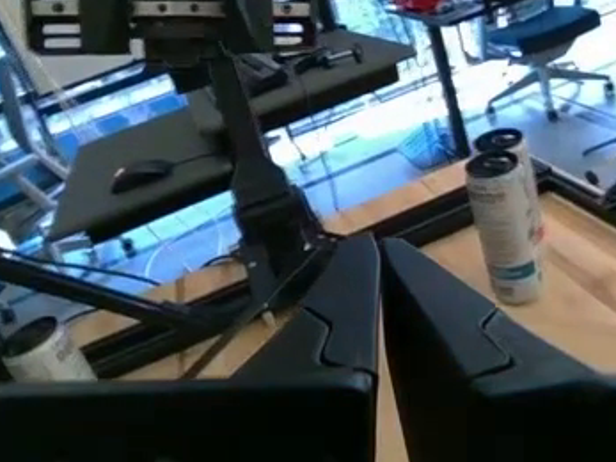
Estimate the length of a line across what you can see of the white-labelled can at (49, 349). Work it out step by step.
Physical size ≈ 6.6 cm
Endpoints: (4, 349), (78, 349)
Apparent size = 78 − 4 = 74 px
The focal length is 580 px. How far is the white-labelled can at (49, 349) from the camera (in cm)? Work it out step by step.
Depth = focal length × physical size ÷ apparent size = 580 × 6.6 ÷ 74 = 51.7 cm
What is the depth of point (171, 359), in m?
0.703
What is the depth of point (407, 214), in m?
0.825
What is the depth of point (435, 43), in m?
2.754
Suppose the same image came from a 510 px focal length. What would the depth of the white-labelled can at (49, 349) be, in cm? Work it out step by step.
Depth = focal length × physical size ÷ apparent size = 510 × 6.6 ÷ 74 = 45.5 cm
